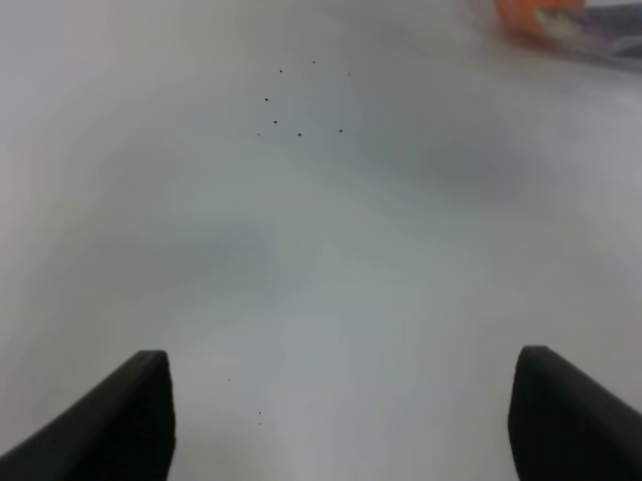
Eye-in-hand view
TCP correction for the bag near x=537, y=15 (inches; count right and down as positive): 5, -2
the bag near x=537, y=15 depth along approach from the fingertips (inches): 13
